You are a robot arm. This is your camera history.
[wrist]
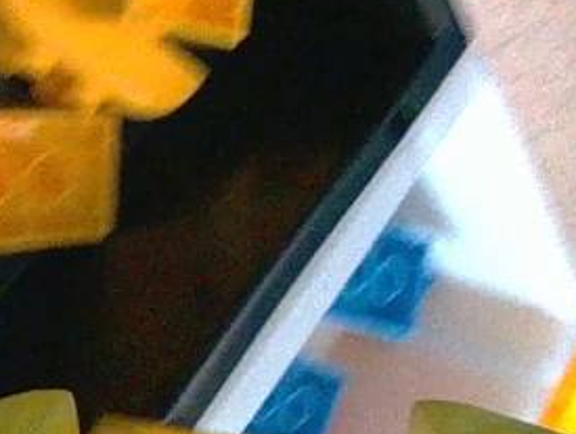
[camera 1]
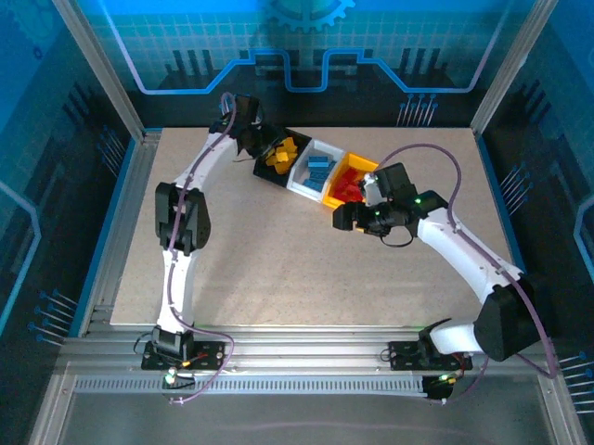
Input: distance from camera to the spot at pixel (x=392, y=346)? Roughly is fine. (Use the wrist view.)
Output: around 31 cm
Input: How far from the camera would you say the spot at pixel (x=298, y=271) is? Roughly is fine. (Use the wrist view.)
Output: around 18 cm
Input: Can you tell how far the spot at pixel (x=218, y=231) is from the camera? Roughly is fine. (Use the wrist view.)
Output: around 19 cm
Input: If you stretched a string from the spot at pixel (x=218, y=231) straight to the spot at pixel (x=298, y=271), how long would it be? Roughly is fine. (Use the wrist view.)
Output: around 2 cm
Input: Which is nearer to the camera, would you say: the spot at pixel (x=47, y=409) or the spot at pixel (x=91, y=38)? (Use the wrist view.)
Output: the spot at pixel (x=47, y=409)
